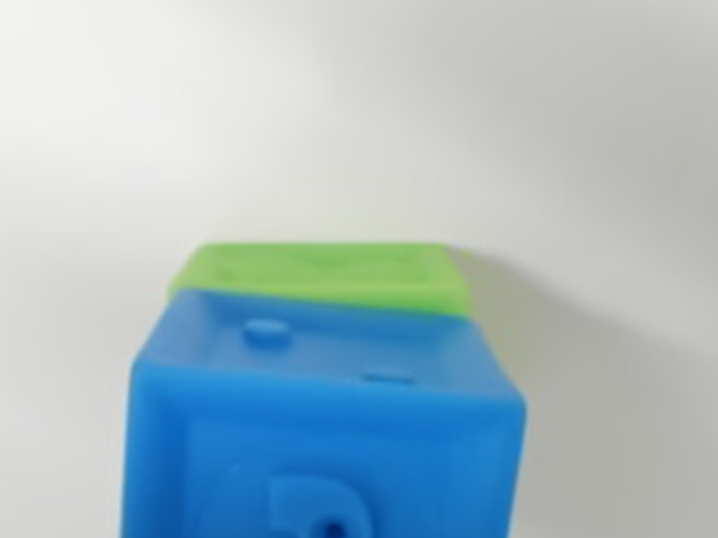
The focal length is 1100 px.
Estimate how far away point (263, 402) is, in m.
0.15
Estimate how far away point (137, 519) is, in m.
0.15
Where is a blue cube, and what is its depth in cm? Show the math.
Location: (324, 456)
Edges: (125, 497), (505, 530)
Apparent size = sqrt((505 - 125)^2 + (530 - 497)^2) = 381 px
True size: about 5.3 cm
Depth = focal length * true size / apparent size = 1100 * 5.3 / 381 = 15.3 cm
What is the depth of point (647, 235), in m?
0.24
